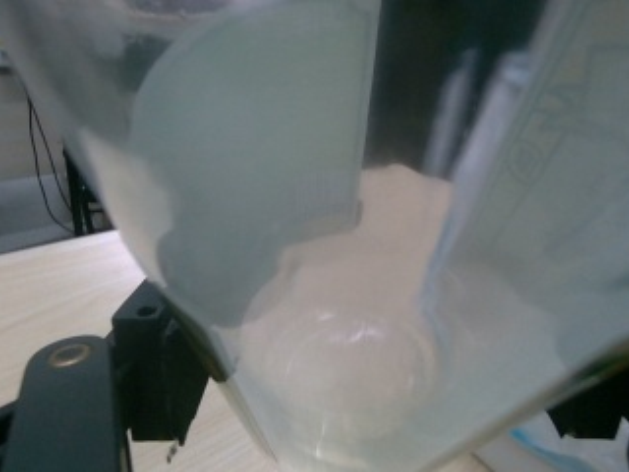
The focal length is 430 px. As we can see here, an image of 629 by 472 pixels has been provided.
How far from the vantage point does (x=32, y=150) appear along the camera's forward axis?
1.278 m

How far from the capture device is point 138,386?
6.9 centimetres

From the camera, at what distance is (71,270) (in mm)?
416

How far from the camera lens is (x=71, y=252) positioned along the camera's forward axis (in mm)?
437

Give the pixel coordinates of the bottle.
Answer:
(370, 244)

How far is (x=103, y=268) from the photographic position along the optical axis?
0.424 m

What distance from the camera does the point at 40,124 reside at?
1.247 m

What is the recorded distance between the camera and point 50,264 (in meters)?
0.417

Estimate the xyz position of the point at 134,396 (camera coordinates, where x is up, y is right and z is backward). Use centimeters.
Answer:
(-2.6, -3.0, -7.0)

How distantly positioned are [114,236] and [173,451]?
0.887ft

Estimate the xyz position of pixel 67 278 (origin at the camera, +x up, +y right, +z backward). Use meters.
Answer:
(-0.040, -0.234, -0.404)

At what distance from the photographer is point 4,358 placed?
0.321 metres
